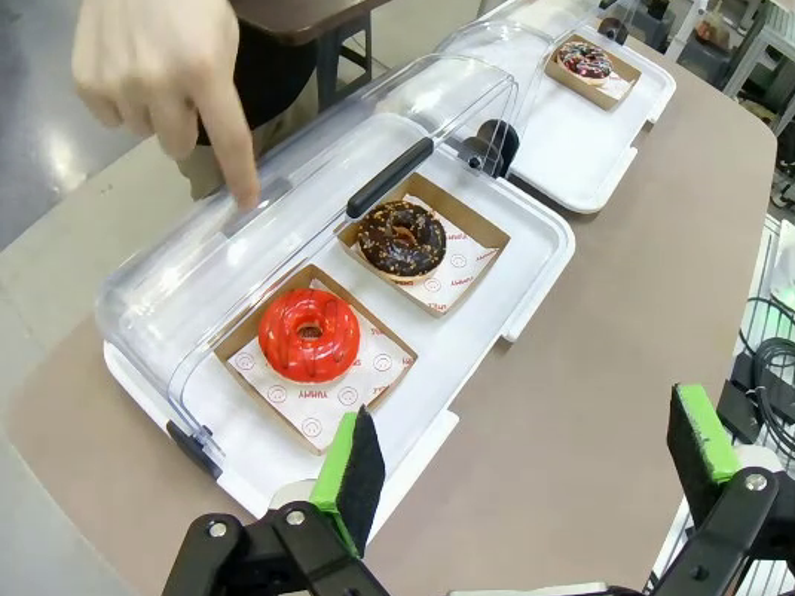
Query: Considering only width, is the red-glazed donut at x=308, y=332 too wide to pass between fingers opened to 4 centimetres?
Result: yep
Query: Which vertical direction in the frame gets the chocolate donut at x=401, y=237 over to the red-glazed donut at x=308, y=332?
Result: down
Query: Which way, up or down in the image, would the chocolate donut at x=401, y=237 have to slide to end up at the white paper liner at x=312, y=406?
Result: down
